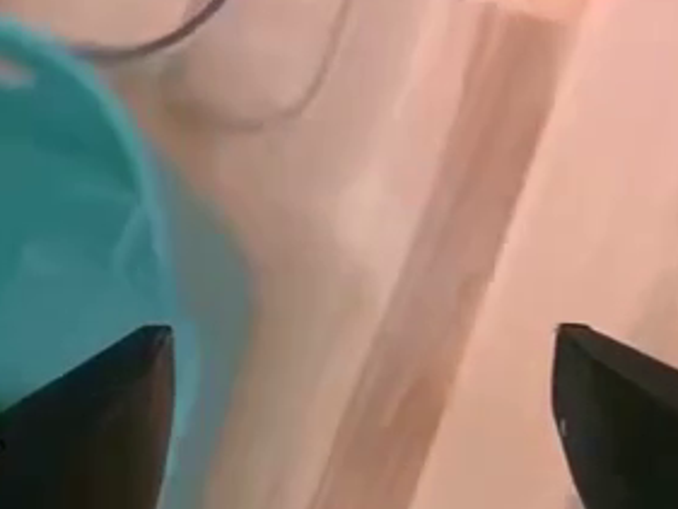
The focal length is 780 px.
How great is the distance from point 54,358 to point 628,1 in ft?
0.738

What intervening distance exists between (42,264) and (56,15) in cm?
9.4

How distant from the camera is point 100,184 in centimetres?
27.2

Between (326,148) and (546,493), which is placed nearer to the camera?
(546,493)

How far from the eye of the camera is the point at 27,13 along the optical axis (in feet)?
0.949

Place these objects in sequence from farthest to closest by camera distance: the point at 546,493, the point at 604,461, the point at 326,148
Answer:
the point at 326,148 → the point at 546,493 → the point at 604,461

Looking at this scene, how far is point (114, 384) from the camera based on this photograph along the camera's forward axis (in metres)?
0.084

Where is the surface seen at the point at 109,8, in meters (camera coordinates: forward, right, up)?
(0.282, -0.085, 0.091)

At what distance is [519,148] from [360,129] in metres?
0.052

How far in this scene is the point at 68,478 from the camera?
0.225 ft

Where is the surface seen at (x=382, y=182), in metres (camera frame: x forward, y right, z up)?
(0.258, 0.014, 0.024)

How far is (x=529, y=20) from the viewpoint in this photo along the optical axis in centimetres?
25.3

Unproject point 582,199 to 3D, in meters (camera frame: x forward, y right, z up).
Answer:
(0.245, 0.075, 0.017)

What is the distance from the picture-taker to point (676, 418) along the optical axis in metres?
0.080

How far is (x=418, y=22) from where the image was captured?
26.0cm

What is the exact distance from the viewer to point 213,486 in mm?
259

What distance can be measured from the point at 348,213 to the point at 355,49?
5.6 cm

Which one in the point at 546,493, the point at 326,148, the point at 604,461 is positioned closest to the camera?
the point at 604,461

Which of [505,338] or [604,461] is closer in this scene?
[604,461]

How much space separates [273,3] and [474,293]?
121mm

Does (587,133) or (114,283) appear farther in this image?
(114,283)

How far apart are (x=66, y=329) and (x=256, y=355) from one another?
6.9cm

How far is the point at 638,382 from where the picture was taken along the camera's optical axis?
0.088m
